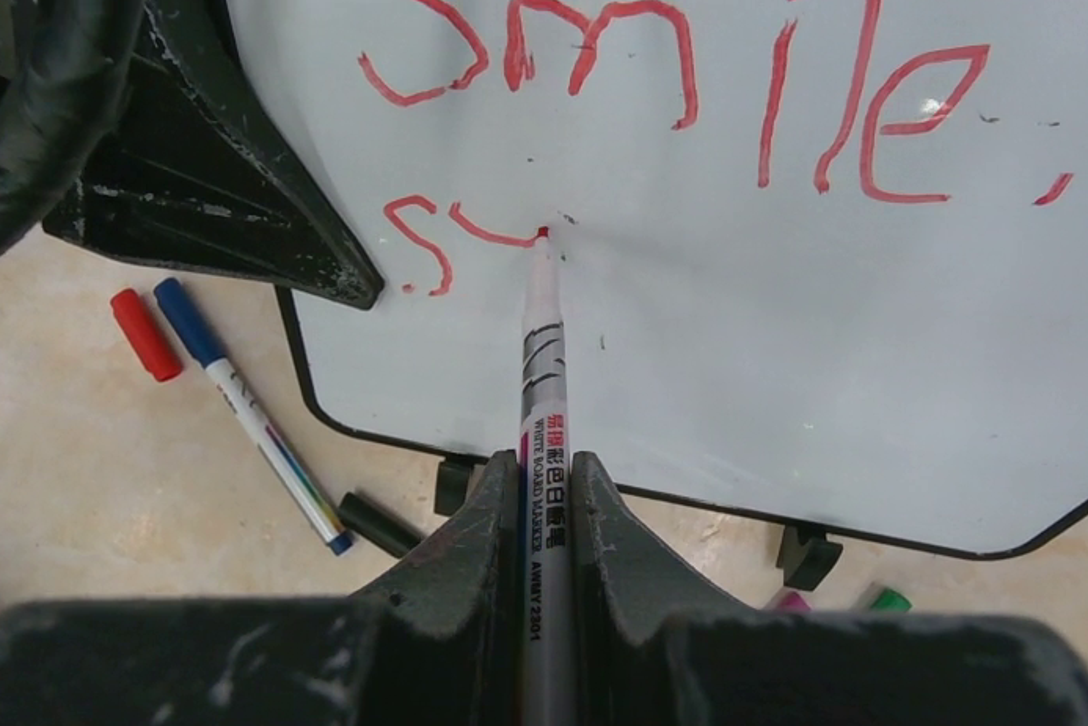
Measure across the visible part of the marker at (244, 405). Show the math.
Physical span ≈ 14.1 cm
Edge pixels: (160, 283), (345, 551)
Apparent span = √((345 - 160)² + (551 - 283)²) = 326 px
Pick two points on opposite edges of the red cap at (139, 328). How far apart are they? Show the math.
Physical span ≈ 4.2 cm
Edge pixels: (119, 294), (170, 379)
Apparent span = √((170 - 119)² + (379 - 294)²) = 99 px
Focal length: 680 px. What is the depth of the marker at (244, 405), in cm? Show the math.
Depth = focal length × physical span / apparent span = 680 × 14.1 / 326 = 29.4 cm
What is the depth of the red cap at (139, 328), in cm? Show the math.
Depth = focal length × physical span / apparent span = 680 × 4.2 / 99 = 28.8 cm
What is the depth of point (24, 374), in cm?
30.2
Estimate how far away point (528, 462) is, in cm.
12.6
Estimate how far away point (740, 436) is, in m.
0.240
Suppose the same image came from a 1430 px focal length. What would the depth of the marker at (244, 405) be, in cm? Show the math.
Depth = focal length × physical span / apparent span = 1430 × 14.1 / 326 = 61.8 cm
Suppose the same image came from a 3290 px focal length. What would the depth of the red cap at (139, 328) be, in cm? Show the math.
Depth = focal length × physical span / apparent span = 3290 × 4.2 / 99 = 139.6 cm
